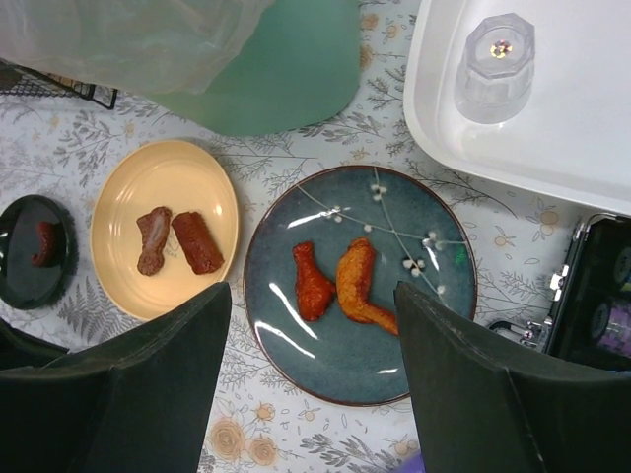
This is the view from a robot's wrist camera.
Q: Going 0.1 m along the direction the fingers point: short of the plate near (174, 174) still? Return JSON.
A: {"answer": true}
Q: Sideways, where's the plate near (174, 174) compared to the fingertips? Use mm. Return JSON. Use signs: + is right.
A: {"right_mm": -162}
